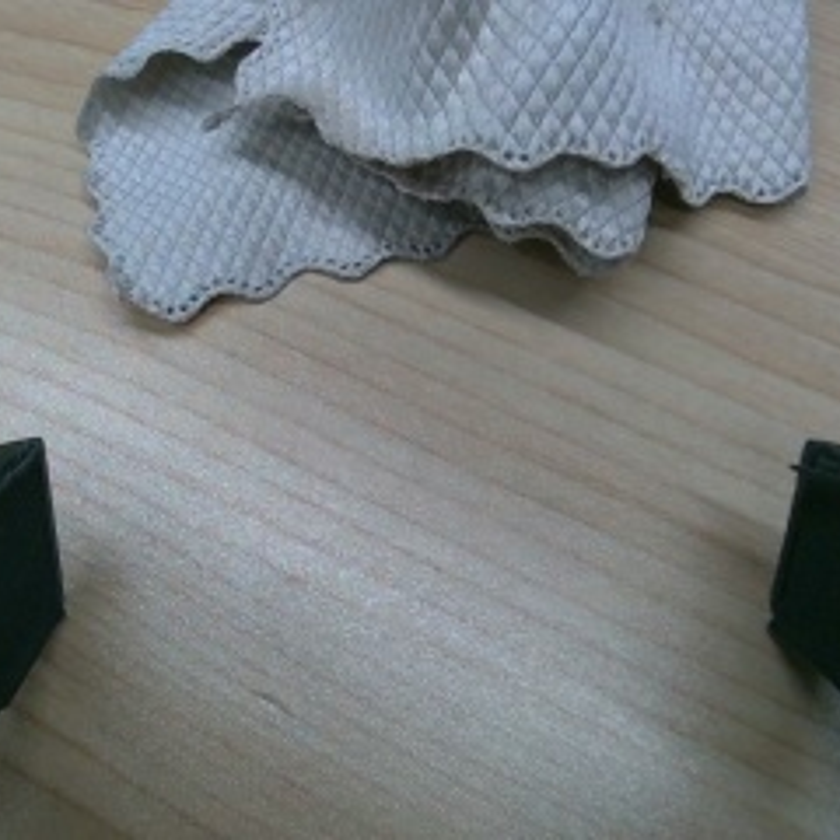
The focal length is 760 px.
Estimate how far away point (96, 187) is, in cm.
12.5
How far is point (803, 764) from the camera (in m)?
0.087
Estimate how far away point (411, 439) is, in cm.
10.6
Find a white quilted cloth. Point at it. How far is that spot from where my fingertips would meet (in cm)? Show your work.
Where the fingertips would meet: pixel (408, 463), depth ~ 11.2 cm
White quilted cloth: pixel (533, 85), depth ~ 10.0 cm
Forward = object depth - fingertip depth = 10.0 - 11.2 = -1.2 cm
Right of the fingertips ~ 1.6 cm
Down from the fingertips ~ -5.0 cm
Total distance = sqrt(forward**2 + right**2 + down**2) = sqrt((-1.2)**2 + 1.6**2 + (-5.0)**2) = 5.4 cm
